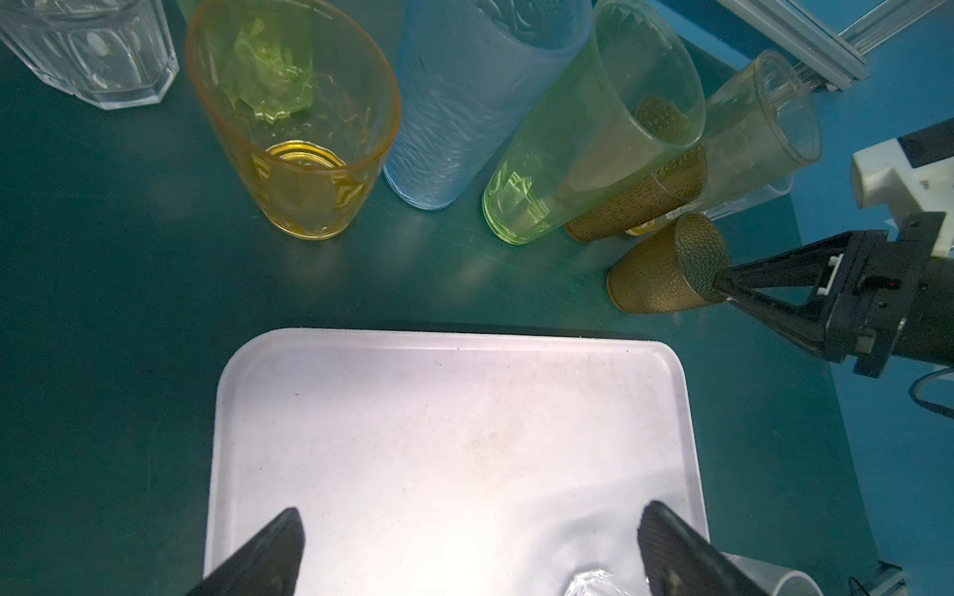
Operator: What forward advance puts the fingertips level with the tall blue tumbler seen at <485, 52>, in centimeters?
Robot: Around 10.8 centimeters
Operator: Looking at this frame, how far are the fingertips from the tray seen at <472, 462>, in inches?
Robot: Around 5.7 inches
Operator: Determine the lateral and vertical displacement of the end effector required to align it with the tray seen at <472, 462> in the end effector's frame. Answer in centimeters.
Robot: Right: 0.4 centimeters, then down: 9.5 centimeters
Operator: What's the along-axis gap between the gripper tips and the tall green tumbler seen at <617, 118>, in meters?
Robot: Around 0.120 meters
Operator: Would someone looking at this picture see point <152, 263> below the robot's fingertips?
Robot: No
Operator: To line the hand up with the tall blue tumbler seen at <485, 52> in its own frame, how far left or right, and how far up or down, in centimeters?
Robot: Right: 0.8 centimeters, then up: 12.1 centimeters
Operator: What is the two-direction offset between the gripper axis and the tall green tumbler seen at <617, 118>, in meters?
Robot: Right: 0.072 meters, then up: 0.100 meters
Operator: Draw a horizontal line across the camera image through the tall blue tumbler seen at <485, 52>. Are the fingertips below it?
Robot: Yes
